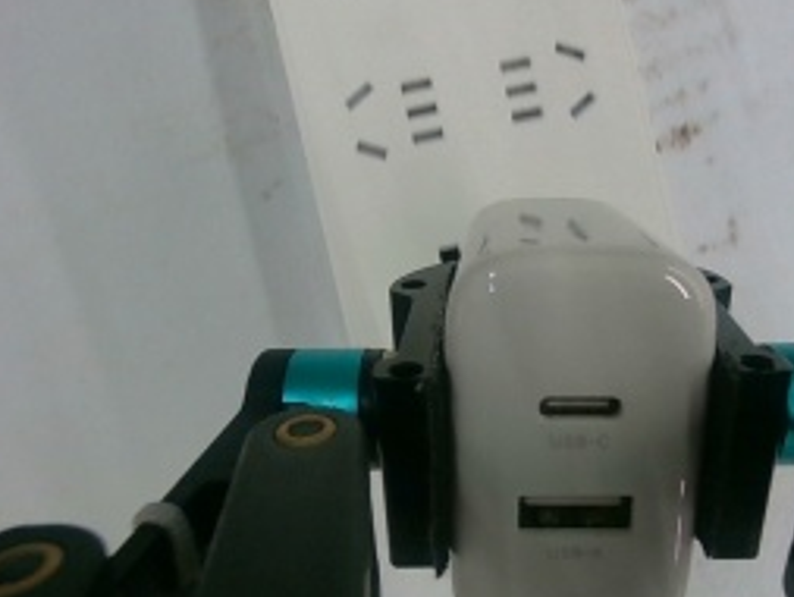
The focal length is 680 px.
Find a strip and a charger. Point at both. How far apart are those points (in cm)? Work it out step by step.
Strip: pixel (462, 105), depth ≈ 16.9 cm
Charger: pixel (575, 435), depth ≈ 8.7 cm
Gap across the image ≈ 7.5 cm
Depth gap = 16.9 − 8.7 = 8.2 cm
Total distance = √(gap across the image² + depth gap²) = √(7.5² + 8.2²) = 11.1 cm
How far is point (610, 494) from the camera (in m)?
0.09
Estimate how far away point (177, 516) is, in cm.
7.1
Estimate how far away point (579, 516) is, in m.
0.09
